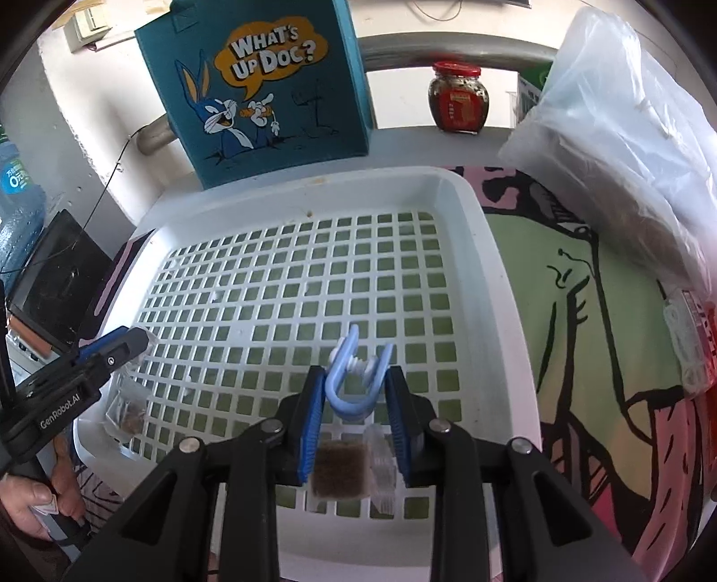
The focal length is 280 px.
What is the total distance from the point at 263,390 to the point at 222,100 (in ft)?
1.131

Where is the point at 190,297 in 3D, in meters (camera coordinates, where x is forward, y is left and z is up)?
(0.198, 0.136, 0.004)

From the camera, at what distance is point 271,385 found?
144mm

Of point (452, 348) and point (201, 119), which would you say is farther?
point (201, 119)

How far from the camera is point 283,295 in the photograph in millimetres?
178

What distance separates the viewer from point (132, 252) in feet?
0.952

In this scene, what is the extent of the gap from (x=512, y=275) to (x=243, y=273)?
0.196 metres

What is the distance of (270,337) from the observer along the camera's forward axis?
16.2 centimetres

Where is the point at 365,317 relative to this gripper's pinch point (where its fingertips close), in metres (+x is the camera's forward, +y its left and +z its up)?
(0.028, -0.005, 0.028)

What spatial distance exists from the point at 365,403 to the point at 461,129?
35.9 centimetres

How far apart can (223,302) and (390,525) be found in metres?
0.178

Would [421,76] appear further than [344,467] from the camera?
Yes

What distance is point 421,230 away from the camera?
0.618 ft

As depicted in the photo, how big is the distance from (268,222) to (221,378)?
0.457 ft

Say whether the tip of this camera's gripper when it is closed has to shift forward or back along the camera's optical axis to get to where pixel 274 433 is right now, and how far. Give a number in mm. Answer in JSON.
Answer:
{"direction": "back", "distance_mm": 58}

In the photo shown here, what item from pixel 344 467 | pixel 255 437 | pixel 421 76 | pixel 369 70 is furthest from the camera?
pixel 421 76

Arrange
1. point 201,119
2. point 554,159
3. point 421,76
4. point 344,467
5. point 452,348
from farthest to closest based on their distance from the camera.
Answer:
point 421,76 > point 201,119 > point 554,159 > point 452,348 > point 344,467

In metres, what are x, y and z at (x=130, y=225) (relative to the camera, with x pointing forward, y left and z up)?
(0.361, 0.408, 0.139)

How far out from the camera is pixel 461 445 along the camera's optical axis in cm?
6.6

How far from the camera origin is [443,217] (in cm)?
18.4

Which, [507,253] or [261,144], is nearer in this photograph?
[507,253]

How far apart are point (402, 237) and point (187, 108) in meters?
0.334

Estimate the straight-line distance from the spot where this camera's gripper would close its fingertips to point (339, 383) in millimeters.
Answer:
21

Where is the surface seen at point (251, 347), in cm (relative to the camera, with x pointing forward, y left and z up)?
(16.0, 6.4, -2.8)

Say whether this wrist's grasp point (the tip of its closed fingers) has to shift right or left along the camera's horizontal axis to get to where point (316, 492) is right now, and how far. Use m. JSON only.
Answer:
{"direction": "left", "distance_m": 0.018}

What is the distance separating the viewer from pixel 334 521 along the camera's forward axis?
0.320ft

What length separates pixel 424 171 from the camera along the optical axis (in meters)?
0.189
